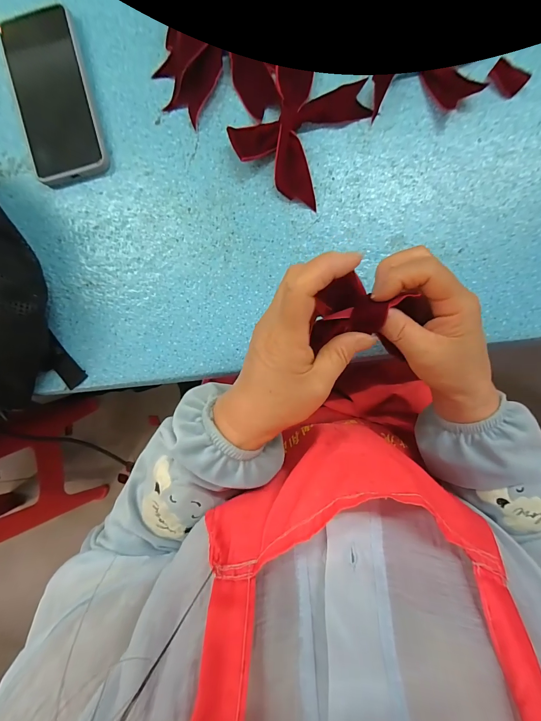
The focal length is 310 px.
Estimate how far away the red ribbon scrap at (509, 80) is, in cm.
30.0
